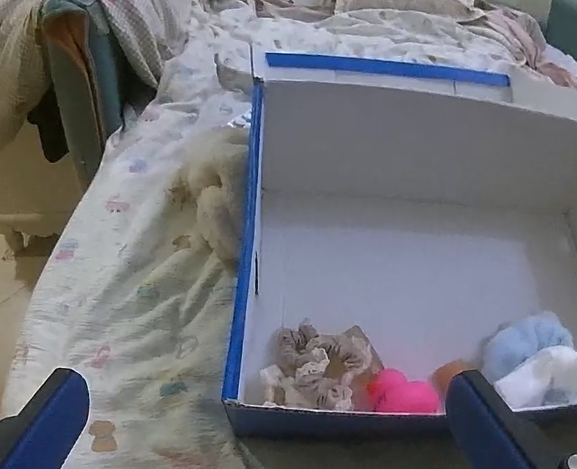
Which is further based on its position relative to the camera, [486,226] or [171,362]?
[486,226]

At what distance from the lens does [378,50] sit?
2.766 ft

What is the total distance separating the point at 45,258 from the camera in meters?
1.03

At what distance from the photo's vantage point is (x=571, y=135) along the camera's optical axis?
31.6 centimetres

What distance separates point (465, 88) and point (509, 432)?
0.54 metres

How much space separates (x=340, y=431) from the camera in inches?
8.92

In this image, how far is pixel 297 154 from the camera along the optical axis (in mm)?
357

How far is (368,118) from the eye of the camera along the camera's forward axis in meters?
0.32

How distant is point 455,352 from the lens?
0.31 m

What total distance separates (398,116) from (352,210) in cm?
10.3

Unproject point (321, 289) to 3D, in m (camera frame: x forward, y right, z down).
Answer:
(0.343, 0.027, 0.044)

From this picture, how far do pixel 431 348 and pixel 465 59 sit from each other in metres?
0.83

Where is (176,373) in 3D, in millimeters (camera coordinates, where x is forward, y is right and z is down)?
(295, -81, 101)

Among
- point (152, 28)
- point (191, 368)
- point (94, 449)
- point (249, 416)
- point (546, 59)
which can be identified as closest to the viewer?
point (249, 416)

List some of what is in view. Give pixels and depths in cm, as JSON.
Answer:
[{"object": "blue cardboard box", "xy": [411, 134], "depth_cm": 33.5}, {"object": "cream plush", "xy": [217, 196], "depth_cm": 36.9}]

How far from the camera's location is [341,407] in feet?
0.84

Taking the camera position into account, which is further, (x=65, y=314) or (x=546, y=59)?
(x=546, y=59)

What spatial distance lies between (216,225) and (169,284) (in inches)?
2.59
